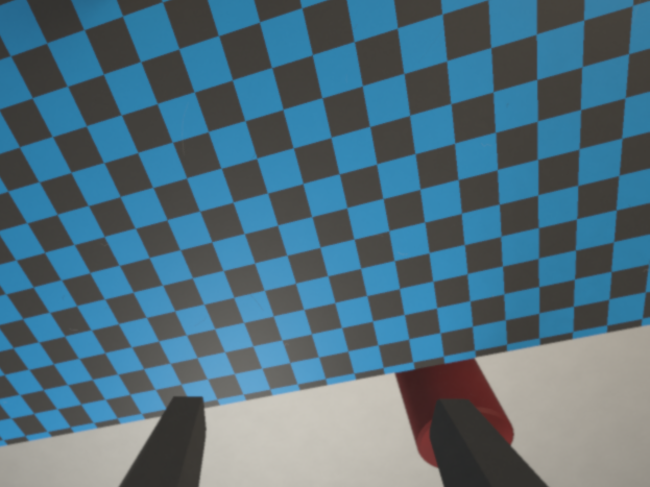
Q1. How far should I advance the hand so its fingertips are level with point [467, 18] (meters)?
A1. 0.231m.

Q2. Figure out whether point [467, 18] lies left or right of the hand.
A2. Right.

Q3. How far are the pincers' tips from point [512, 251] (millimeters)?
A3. 297mm.

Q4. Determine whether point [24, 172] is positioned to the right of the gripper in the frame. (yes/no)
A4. No.

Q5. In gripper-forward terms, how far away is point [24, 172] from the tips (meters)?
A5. 0.239m.

